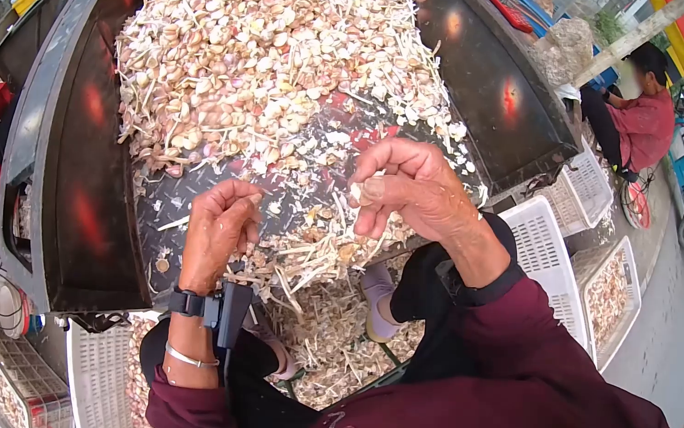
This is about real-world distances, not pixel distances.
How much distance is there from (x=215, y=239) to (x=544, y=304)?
1.236 feet

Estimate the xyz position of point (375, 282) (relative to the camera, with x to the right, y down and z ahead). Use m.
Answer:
(0.093, 0.190, 0.770)

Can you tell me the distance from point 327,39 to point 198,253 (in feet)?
1.494

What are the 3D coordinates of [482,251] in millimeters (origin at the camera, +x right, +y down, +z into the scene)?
(143, 36, 260)

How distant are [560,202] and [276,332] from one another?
106.1 centimetres

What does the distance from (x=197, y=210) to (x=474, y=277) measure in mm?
306

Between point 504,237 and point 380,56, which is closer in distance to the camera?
point 504,237

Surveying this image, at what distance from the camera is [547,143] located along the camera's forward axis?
362 mm

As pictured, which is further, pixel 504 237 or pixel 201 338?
pixel 504 237

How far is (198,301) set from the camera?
0.834ft

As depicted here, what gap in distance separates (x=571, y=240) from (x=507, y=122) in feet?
3.306

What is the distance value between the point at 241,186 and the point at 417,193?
0.664 ft

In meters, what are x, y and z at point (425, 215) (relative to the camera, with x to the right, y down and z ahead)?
(0.071, 0.000, 0.235)

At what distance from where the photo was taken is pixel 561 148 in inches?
13.21

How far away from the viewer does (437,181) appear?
0.779 ft

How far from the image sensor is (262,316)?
0.714 metres

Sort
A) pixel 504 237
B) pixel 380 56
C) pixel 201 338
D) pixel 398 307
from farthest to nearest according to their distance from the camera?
pixel 398 307, pixel 380 56, pixel 504 237, pixel 201 338

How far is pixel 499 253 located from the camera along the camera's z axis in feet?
0.860

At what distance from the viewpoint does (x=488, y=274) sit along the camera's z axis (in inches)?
10.41

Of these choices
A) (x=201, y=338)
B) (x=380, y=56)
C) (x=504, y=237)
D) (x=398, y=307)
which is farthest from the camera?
(x=398, y=307)

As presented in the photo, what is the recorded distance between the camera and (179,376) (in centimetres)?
22.3

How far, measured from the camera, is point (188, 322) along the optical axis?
247mm

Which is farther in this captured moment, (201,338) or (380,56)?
(380,56)
